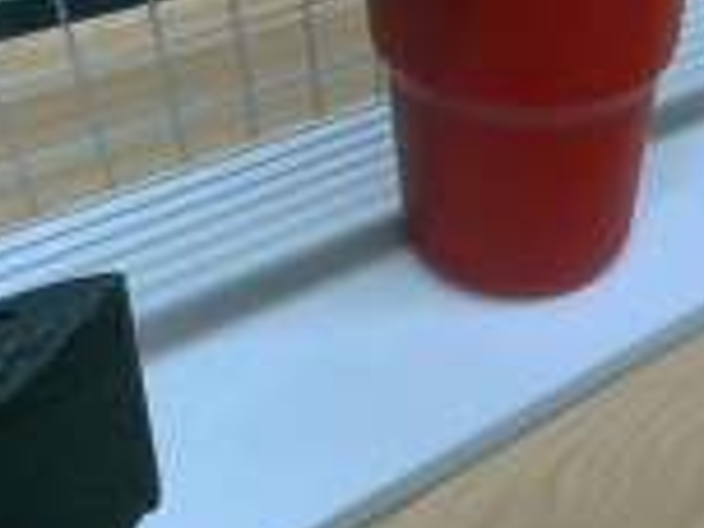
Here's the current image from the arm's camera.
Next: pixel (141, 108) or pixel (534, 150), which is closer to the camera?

pixel (534, 150)

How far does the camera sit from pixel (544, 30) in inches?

9.3

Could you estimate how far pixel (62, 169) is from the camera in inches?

15.1

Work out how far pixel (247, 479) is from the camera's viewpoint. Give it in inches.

10.4

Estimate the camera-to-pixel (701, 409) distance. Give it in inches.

11.0

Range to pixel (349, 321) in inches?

11.9

